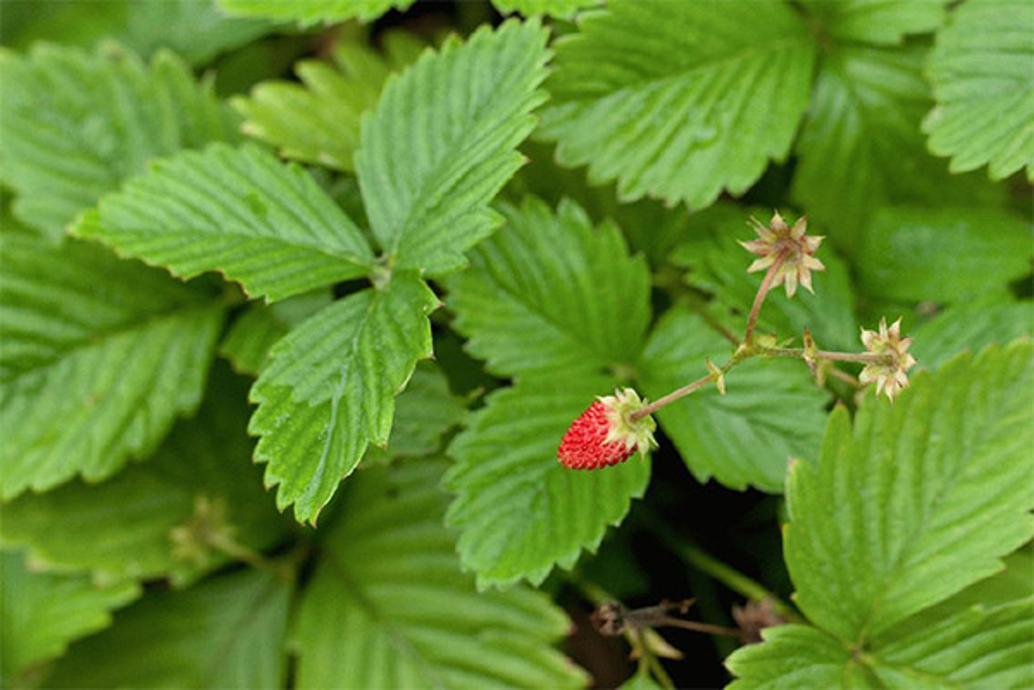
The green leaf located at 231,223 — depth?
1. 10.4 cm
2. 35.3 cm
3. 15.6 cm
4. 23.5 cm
4

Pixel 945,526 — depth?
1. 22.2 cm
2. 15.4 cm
1

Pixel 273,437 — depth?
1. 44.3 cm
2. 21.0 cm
2

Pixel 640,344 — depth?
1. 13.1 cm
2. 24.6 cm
2

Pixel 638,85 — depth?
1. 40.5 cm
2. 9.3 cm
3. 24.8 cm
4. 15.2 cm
3

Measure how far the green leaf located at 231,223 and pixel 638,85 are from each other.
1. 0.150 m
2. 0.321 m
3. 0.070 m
3

